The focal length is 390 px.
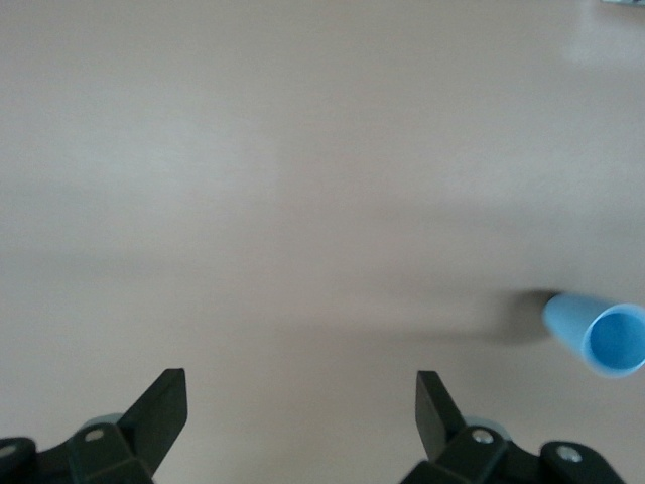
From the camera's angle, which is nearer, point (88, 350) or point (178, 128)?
point (178, 128)

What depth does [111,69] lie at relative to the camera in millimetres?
474

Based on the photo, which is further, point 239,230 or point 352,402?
point 352,402

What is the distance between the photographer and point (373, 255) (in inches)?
20.08

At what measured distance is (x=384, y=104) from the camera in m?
0.48

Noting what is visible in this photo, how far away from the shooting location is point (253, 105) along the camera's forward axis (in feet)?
1.58

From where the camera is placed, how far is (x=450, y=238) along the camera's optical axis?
507mm

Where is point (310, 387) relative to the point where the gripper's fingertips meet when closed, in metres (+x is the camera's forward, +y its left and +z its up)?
(0.374, 0.010, -0.133)

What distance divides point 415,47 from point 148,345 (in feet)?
1.69

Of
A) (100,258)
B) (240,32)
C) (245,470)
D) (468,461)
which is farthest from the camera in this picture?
(245,470)

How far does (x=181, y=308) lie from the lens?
52.0 centimetres

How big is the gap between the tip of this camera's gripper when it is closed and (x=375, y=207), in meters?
0.36

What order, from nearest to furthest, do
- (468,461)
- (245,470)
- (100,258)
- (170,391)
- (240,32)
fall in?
(468,461)
(170,391)
(240,32)
(100,258)
(245,470)

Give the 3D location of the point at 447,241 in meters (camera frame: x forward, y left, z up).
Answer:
(0.507, -0.159, 0.006)

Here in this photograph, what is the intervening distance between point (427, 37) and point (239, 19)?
228 mm

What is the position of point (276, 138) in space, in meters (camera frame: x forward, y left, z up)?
(0.487, 0.061, 0.134)

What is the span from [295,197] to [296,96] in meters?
0.12

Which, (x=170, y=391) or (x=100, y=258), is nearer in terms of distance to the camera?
(x=170, y=391)

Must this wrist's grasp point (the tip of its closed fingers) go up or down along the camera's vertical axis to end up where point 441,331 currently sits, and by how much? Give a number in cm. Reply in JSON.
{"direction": "down", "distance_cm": 5.2}

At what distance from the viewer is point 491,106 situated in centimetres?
48.0

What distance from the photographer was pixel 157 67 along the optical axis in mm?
473

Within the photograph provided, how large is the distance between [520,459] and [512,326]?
47.0 centimetres

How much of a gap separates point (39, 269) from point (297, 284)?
342 mm

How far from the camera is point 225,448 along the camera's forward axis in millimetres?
552

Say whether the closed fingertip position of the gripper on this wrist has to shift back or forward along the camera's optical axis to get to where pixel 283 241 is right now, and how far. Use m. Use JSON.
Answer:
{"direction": "forward", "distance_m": 0.342}

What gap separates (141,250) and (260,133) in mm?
217

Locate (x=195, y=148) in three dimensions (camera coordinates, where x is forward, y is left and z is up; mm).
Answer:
(488, 164, 122)
